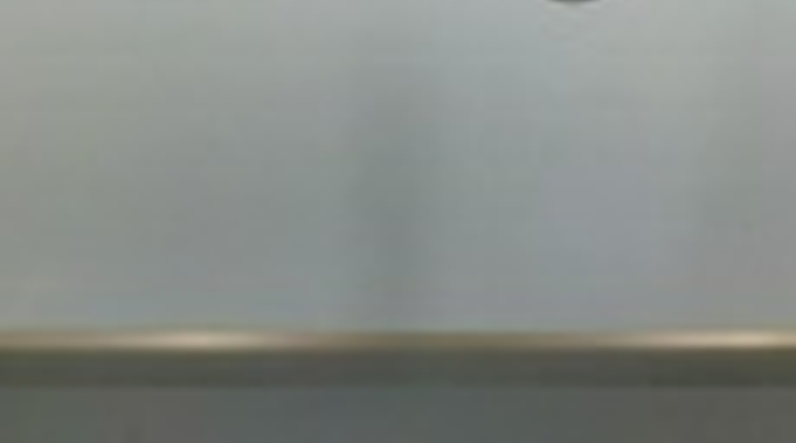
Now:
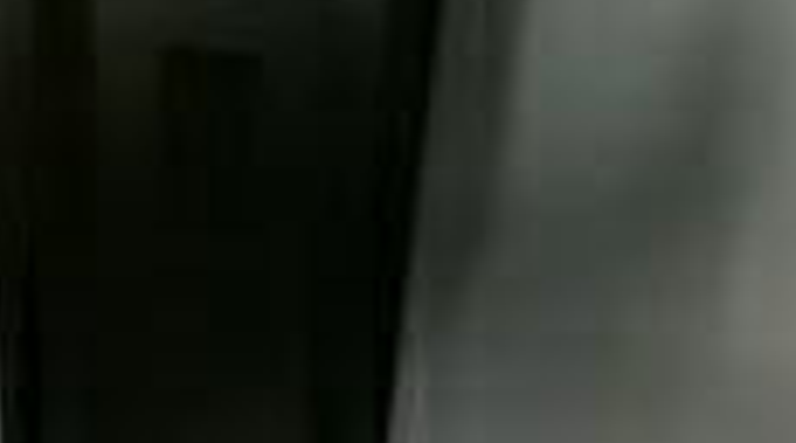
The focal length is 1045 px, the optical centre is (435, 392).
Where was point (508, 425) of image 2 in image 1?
out of view
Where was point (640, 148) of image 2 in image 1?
out of view
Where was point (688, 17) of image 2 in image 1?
out of view
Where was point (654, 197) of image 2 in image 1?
out of view
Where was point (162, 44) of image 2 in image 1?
out of view
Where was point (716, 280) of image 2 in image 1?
out of view
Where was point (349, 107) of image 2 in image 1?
out of view
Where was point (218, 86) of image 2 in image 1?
out of view
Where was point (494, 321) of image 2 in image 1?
out of view
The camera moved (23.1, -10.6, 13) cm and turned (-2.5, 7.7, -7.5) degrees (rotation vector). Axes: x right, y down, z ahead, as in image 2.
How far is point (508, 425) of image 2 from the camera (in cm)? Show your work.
In image 1: out of view, so can't triangulate
Depth by eye ~ 18.4 cm
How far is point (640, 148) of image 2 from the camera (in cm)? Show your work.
In image 1: out of view, so can't triangulate
Depth by eye ~ 16.5 cm
